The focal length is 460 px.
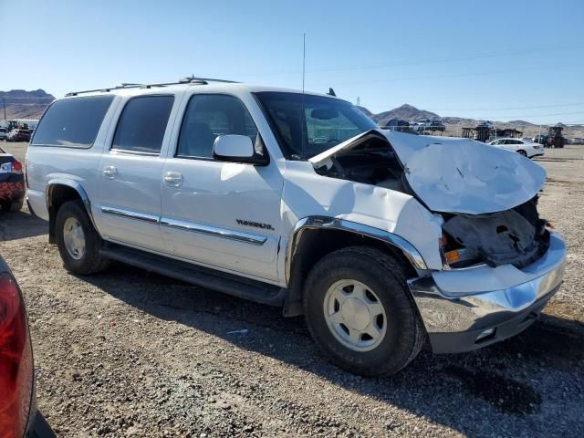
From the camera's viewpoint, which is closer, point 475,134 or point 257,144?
point 257,144

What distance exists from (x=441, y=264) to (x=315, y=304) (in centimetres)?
94

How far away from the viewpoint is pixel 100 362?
10.8ft

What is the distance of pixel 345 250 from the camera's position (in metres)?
3.07

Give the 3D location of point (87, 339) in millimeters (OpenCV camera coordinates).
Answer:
(-1606, 948, 3631)

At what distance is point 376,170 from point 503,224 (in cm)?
96

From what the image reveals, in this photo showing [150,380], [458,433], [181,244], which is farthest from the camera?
[181,244]

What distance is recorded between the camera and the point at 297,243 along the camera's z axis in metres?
3.23

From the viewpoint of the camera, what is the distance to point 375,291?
290 cm

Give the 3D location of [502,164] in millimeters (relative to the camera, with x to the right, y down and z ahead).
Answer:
(1531, -395, 3371)

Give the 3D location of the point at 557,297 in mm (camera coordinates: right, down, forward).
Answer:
(2544, 749, 4445)

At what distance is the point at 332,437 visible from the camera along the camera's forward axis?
2529 millimetres

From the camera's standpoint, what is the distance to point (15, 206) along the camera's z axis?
8.88 metres

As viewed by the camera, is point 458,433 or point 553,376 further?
point 553,376

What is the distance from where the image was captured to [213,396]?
9.52 ft

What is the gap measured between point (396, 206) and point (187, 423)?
1754mm

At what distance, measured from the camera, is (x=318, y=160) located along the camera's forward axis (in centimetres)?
322

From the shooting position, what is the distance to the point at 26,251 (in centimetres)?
618

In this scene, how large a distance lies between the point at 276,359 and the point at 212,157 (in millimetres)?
1667

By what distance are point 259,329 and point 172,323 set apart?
761 millimetres

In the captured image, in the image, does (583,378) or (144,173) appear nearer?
(583,378)

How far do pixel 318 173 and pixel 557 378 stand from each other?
211 cm

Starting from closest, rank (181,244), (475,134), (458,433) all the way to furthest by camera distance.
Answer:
(458,433) → (181,244) → (475,134)
